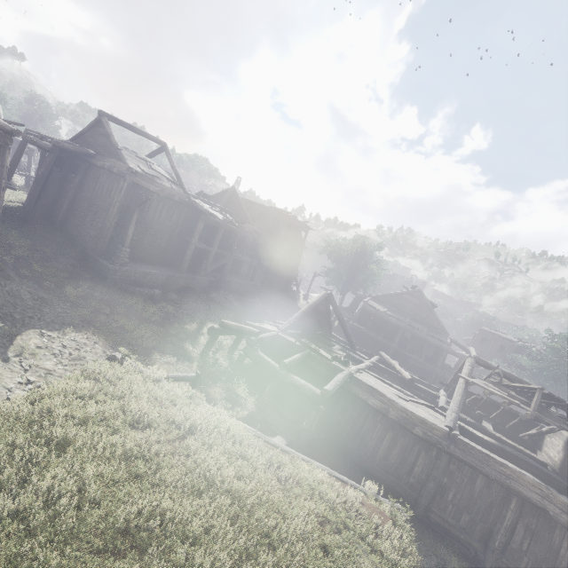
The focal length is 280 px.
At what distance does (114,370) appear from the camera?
662 centimetres

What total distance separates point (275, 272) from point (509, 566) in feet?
99.6

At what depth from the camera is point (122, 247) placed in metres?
17.7

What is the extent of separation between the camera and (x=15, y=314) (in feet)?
37.5

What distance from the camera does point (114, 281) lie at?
687 inches

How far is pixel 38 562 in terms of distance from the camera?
3027 millimetres

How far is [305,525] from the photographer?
15.6 feet

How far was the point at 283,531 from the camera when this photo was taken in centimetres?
448

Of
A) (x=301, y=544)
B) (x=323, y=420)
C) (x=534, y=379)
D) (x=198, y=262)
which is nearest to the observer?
(x=301, y=544)

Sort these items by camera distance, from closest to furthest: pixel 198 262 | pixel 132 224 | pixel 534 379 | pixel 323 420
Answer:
1. pixel 323 420
2. pixel 132 224
3. pixel 198 262
4. pixel 534 379

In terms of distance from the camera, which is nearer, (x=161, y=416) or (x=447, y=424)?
(x=161, y=416)

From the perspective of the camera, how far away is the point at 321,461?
12.0 m

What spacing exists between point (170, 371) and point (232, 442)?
8439 millimetres

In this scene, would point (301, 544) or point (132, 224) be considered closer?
point (301, 544)

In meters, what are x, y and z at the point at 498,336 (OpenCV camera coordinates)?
(24.62, 6.07, 32.62)

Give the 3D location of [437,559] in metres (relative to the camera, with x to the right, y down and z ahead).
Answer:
(5.27, 9.48, 9.77)

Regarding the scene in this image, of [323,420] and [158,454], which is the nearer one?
[158,454]

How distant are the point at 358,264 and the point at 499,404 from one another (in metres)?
26.9

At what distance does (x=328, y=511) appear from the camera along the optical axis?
5461 millimetres

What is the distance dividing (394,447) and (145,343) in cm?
1246

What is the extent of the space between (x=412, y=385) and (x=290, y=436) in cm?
982

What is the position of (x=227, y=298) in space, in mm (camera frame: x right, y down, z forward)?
(-4942, 1284, 24906)

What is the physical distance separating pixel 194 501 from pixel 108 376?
3524mm
